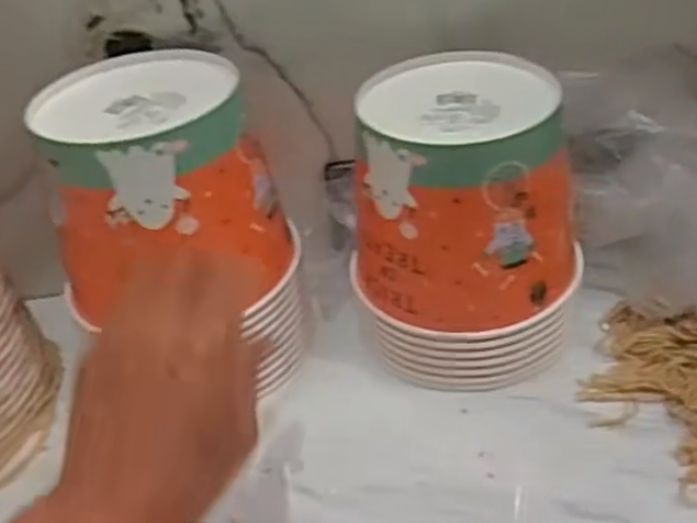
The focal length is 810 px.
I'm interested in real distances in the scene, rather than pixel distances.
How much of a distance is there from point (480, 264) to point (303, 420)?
0.159 metres

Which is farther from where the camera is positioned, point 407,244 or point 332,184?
point 332,184

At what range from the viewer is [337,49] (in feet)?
2.085

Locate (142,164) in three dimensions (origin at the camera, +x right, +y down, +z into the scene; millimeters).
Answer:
(-116, -55, 461)

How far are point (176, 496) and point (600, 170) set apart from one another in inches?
15.79

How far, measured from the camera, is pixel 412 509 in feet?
1.553

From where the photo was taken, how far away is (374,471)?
0.500m

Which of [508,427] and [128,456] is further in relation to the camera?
[508,427]

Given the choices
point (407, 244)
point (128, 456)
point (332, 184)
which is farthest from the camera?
point (332, 184)

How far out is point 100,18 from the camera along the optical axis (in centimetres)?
55.8

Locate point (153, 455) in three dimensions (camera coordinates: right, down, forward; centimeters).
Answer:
(-8.2, 8.1, 34.3)

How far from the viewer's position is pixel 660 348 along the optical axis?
54.0 cm

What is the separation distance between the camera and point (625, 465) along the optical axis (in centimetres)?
47.8

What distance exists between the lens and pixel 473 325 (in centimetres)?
51.1

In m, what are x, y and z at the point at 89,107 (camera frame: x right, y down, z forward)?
(-0.161, -0.096, 0.510)

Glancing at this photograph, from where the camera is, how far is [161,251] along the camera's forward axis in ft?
1.606

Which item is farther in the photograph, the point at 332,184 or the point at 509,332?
the point at 332,184

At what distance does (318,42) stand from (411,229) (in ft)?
0.692

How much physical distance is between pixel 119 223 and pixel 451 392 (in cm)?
24.2

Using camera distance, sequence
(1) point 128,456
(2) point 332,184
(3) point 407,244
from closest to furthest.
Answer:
1. (1) point 128,456
2. (3) point 407,244
3. (2) point 332,184

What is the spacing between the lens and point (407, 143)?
0.472 metres

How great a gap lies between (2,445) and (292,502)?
21.5 cm

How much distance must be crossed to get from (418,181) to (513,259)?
8.0 cm
